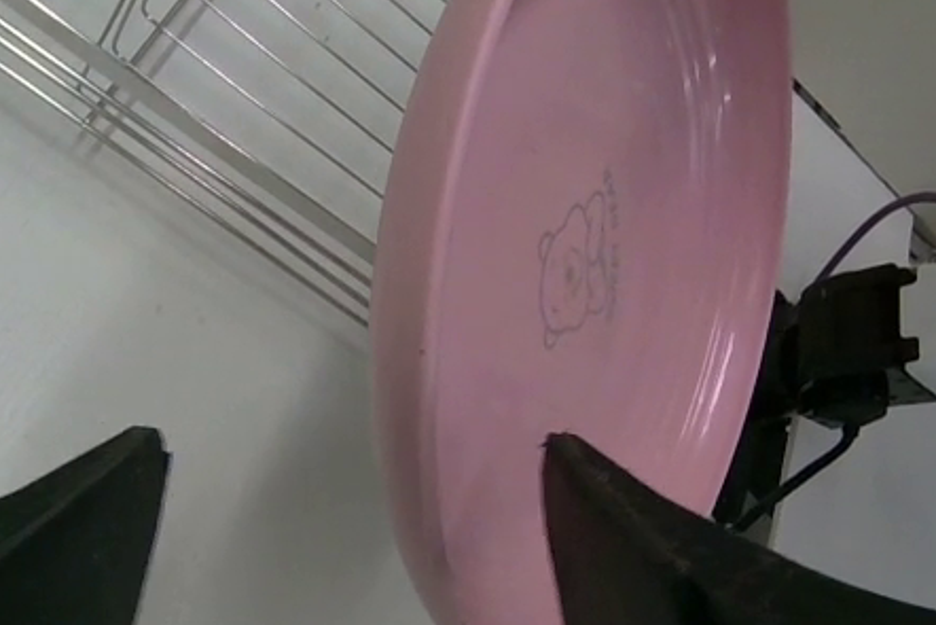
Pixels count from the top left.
Is the dish rack at pixel [221, 5]'s pixel x-coordinate less than half the image width?
yes

If we cropped this photo down to only its right half, would the part of the dish rack at pixel [221, 5] still be in it?
no

